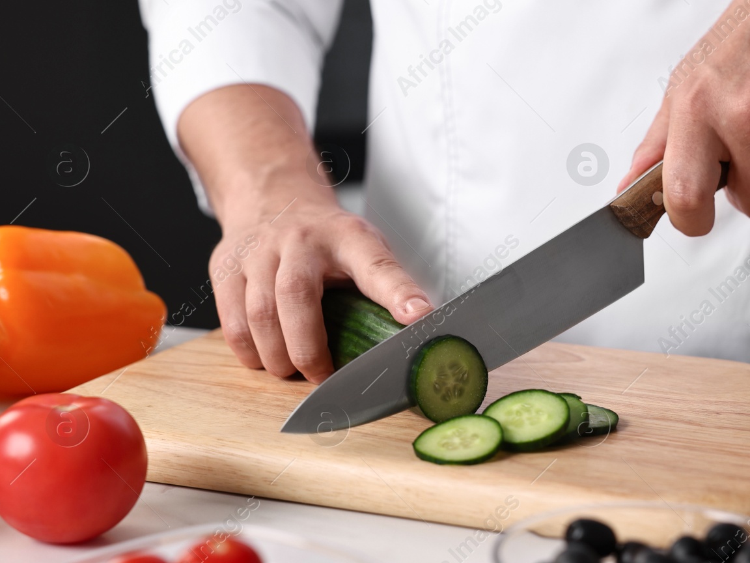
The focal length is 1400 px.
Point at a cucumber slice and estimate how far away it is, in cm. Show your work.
Pixel: (459, 441)
Opposite edges: (414, 447), (501, 434)
Span in the image = √((501 − 414)² + (447 − 434)²) = 88 px
Actual span ≈ 4.2 cm
Depth = focal length × actual span ÷ span in the image = 1400 × 4.2 ÷ 88 = 66.8 cm
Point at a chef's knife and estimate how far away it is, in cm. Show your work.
Pixel: (503, 309)
Opposite edges: (288, 432), (725, 178)
Span in the image = √((725 − 288)² + (432 − 178)²) = 505 px
Actual span ≈ 26.0 cm
Depth = focal length × actual span ÷ span in the image = 1400 × 26.0 ÷ 505 = 72.1 cm
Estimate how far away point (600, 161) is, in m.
0.857
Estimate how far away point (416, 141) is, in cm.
92.5
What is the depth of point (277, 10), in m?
0.961
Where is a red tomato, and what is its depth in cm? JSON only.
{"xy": [62, 465], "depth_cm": 59.7}
